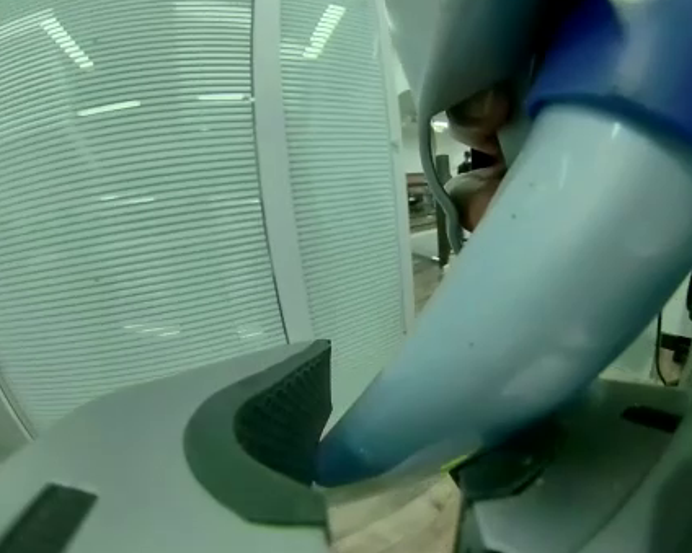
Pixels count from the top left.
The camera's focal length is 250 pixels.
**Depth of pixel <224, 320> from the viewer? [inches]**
30.8 inches or so.

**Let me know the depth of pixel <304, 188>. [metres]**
Around 0.759 metres.

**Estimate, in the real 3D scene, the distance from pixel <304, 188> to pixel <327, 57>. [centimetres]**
I get 48.0 centimetres.

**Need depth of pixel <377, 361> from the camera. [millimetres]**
Approximately 1089 millimetres.

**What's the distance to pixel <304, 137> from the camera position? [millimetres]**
It's about 707 millimetres away.

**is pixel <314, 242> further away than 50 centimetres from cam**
yep

